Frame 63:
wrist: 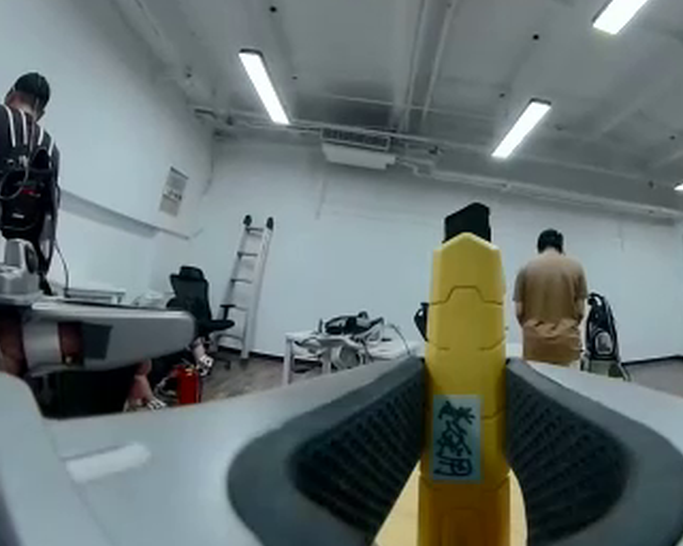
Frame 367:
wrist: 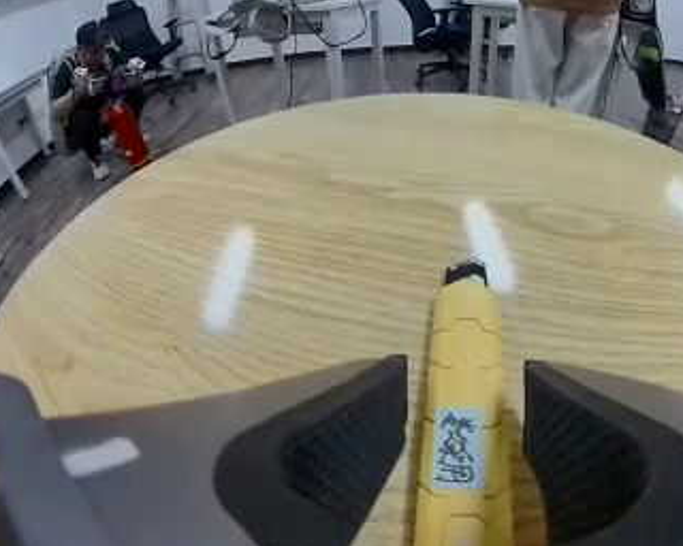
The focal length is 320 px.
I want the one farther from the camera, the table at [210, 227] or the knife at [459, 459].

table

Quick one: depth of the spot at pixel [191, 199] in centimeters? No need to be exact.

26

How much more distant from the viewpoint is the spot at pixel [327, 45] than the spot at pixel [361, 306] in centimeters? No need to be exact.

97

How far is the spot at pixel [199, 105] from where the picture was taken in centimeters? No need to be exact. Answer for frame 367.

259

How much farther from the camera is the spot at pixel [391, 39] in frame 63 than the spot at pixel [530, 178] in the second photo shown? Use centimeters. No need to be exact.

189

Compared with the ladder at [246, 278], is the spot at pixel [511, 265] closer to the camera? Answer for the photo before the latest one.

yes

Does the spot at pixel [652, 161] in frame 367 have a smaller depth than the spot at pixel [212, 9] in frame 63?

yes

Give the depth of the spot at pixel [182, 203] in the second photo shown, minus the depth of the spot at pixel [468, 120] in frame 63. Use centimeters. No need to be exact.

-260

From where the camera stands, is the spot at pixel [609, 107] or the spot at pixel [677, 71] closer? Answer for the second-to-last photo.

spot at pixel [677, 71]

